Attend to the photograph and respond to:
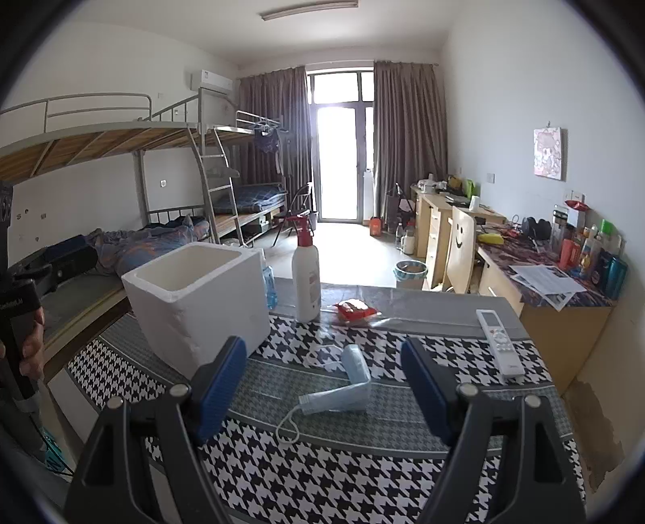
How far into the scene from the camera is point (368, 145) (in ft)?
11.450

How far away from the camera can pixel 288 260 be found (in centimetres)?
271.6

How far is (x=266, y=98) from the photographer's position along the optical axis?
328.2 cm

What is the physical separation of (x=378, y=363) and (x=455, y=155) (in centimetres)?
333.1

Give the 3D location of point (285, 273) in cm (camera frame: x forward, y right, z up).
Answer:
(240.5, -36.5, 0.8)

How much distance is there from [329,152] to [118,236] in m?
3.247

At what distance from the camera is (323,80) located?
3161 millimetres

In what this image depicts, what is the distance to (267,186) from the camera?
3765 mm

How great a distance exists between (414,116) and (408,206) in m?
1.495

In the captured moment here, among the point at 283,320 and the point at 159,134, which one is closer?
the point at 283,320

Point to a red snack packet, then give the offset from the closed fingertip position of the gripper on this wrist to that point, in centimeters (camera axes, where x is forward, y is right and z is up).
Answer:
(354, 311), offset (32.8, 5.9, -3.2)

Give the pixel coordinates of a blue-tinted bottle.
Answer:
[269,288]

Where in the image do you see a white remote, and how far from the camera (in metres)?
[500,343], 0.345 metres

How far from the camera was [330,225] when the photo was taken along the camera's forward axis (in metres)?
3.998

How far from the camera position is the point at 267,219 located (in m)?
3.474

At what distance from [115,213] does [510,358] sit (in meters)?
2.971

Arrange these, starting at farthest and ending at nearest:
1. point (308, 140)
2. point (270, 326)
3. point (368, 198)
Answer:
1. point (368, 198)
2. point (308, 140)
3. point (270, 326)

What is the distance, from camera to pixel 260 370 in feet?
1.182

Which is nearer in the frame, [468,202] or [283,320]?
[283,320]

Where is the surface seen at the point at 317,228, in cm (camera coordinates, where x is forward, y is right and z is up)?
(385.6, -9.4, 72.9)

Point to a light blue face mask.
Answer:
(350, 397)
